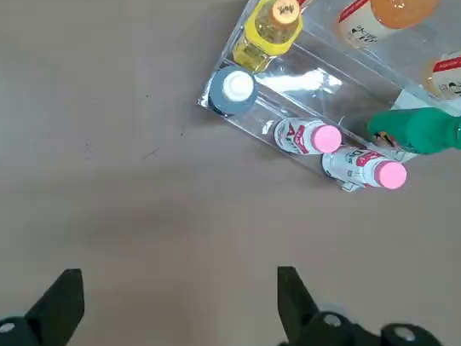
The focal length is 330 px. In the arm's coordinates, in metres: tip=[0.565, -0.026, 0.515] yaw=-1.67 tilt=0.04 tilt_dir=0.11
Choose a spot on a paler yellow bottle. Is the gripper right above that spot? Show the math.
Paler yellow bottle: at (273, 26)
Going straight down, the gripper lands at: (200, 161)
Gap right in the picture: about 0.084 m
Gap up in the picture: about 0.174 m
Picture right, in the arm's axes = (cos(yaw), sin(yaw)) = (cos(-1.67), sin(-1.67)) = (-0.099, -0.995)
Picture up, in the arm's axes = (-sin(yaw), cos(yaw)) = (0.995, -0.099)
Move = gap right * picture right + gap up * picture up = 0.084 * (-0.099, -0.995) + 0.174 * (0.995, -0.099) = (0.165, -0.101) m
Target = tip + move = (0.565, -0.026) + (0.165, -0.101) = (0.730, -0.127) m
Length of the move = sqrt(0.165^2 + (-0.101)^2) = 0.193 m
Lined up (within 0.02 m)? 0.193 >= 0.02, so no
